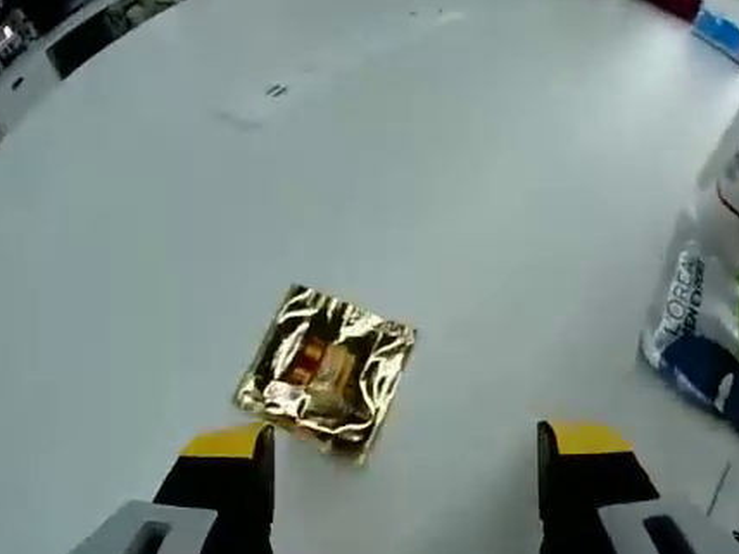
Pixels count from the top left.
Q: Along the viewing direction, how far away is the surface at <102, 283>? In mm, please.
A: 185 millimeters.
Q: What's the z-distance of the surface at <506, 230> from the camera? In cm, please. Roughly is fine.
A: Close to 18 centimeters.
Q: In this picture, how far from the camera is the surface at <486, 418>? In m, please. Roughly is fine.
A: Estimated at 0.13 meters.
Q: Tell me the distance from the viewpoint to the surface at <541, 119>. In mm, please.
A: 221 millimeters or so.
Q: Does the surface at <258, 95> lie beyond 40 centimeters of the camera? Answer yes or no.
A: no
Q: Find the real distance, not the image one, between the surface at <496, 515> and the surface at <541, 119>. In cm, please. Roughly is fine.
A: They're about 24 centimeters apart.
